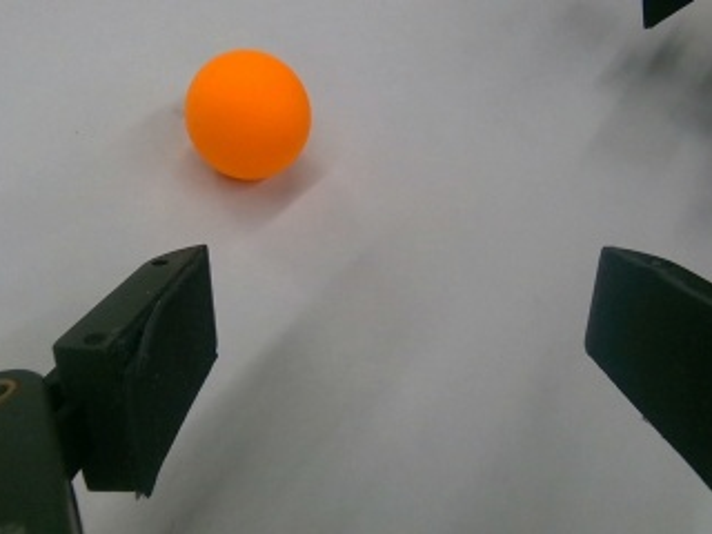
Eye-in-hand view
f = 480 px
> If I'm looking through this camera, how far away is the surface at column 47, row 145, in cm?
15.8 cm
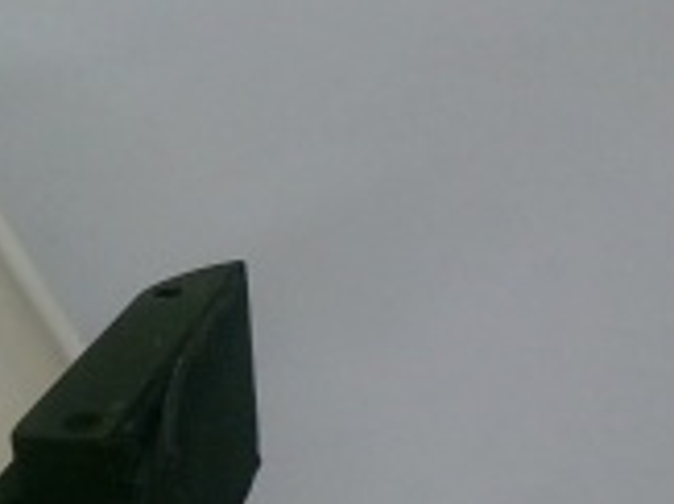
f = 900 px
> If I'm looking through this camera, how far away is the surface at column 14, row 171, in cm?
26.1 cm
